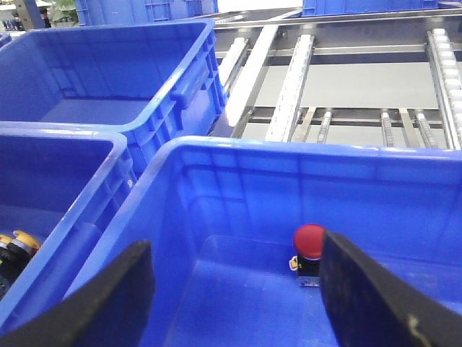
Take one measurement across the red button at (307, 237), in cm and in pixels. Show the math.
Actual span ≈ 3.3 cm
Edge pixels: (305, 257), (310, 224)
Span in pixels = √((310 - 305)² + (257 - 224)²) = 33 px
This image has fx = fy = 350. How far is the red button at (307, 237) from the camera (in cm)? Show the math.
Depth = focal length × actual span / span in pixels = 350 × 3.3 / 33 = 35.0 cm
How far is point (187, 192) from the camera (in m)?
0.394
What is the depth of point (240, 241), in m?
0.445
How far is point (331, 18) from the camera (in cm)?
86.1
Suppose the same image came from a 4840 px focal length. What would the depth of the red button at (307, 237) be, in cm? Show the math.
Depth = focal length × actual span / span in pixels = 4840 × 3.3 / 33 = 484.0 cm
